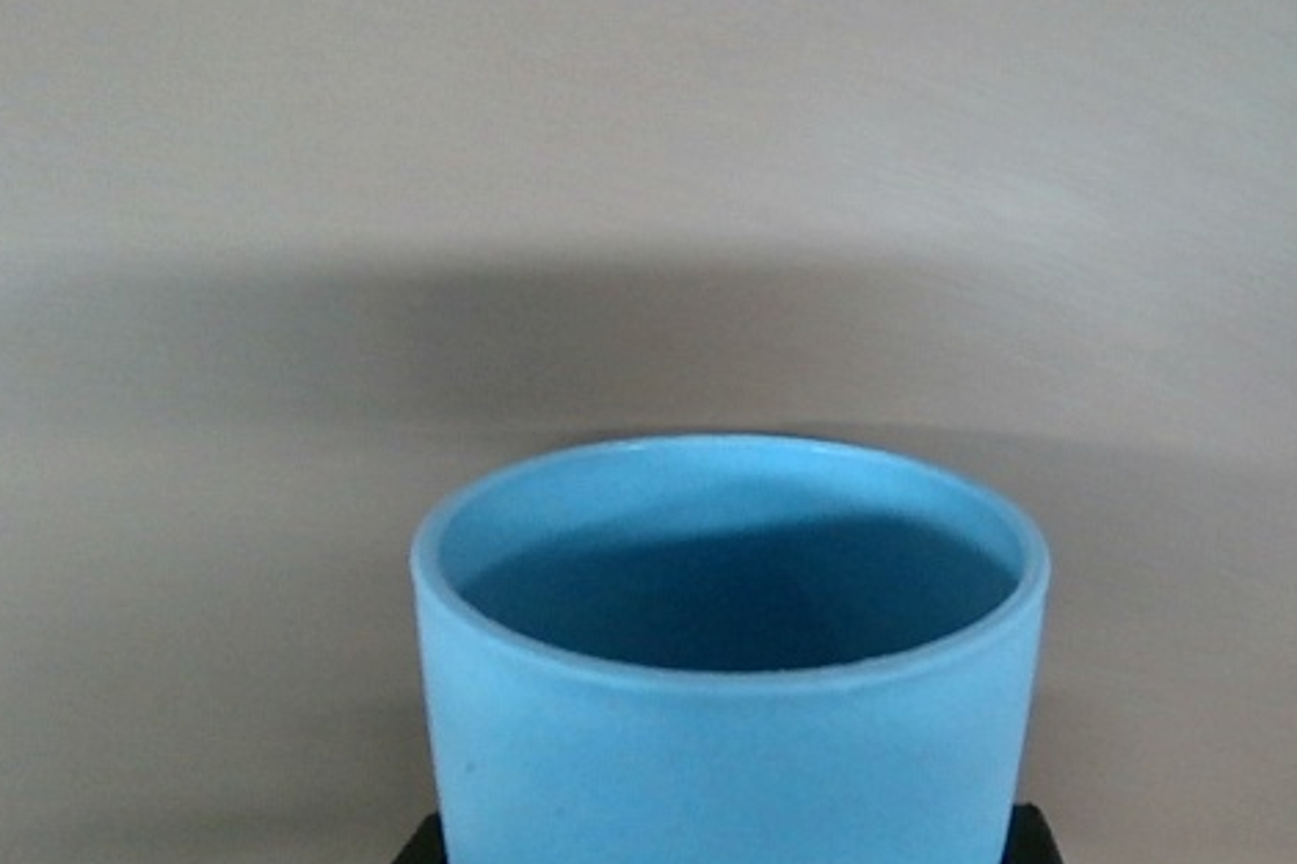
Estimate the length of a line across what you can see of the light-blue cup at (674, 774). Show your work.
True size ~ 7.7 cm
Endpoints: (437, 774), (1016, 774)
Size in the image = 1016 - 437 = 579 px
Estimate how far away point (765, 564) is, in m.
0.188
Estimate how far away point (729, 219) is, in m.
0.171
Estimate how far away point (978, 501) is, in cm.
16.7
